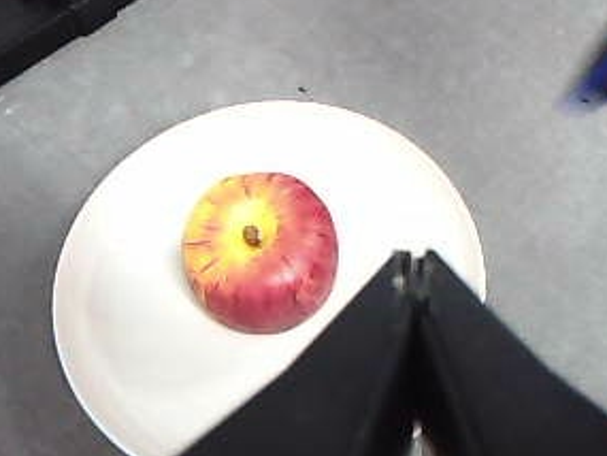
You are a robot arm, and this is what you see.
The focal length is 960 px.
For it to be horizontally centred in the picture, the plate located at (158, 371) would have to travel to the right.
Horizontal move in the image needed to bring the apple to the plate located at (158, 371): left.
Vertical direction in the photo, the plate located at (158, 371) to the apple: up.
